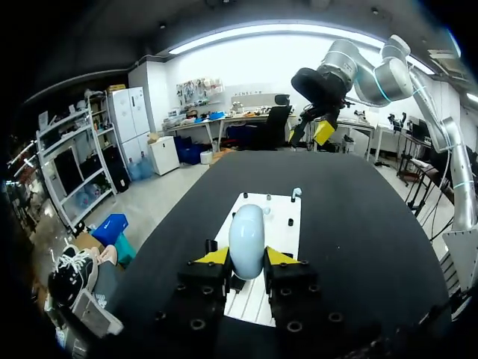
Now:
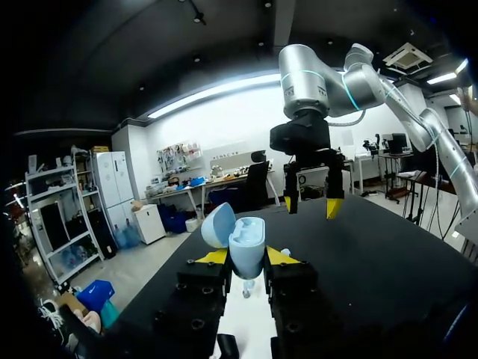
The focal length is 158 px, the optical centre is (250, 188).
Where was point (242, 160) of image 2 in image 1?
[264, 100]
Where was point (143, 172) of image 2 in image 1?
[161, 105]
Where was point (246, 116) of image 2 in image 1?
[274, 58]
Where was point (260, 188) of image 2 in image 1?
[279, 131]
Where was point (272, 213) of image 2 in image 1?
[288, 157]
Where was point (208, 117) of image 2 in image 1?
[234, 55]
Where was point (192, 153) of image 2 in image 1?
[213, 88]
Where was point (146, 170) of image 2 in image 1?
[164, 103]
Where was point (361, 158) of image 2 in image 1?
[383, 129]
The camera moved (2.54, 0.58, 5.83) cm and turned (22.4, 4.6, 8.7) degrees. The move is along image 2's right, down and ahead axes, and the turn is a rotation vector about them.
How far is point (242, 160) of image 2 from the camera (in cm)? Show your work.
In image 1: (264, 100)
Lens distortion: too large to triangulate
Depth ≈ 302.3 cm
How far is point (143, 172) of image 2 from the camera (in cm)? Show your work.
In image 1: (161, 105)
Lens distortion: too large to triangulate
Depth ≈ 304.5 cm
